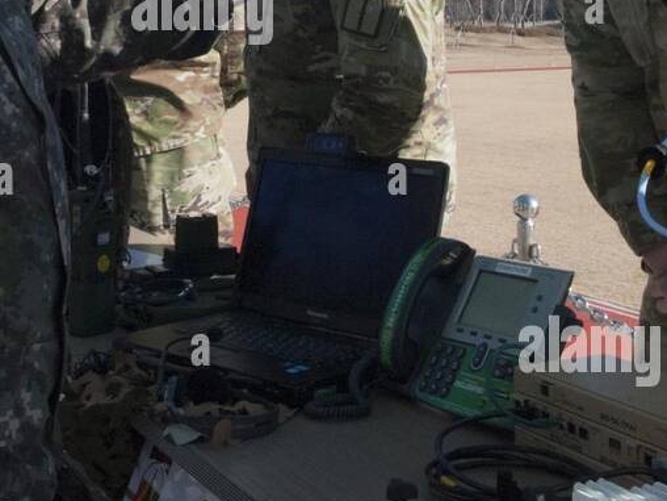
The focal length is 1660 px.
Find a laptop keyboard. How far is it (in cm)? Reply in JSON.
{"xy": [288, 343], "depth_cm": 222.3}
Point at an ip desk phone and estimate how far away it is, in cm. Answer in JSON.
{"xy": [465, 324], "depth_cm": 206.0}
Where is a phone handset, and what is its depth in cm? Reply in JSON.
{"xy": [422, 305], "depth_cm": 209.1}
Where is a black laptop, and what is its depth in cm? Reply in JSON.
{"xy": [311, 270], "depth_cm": 231.2}
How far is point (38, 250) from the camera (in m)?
1.515
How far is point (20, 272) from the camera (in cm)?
150.3
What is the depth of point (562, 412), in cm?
180.9
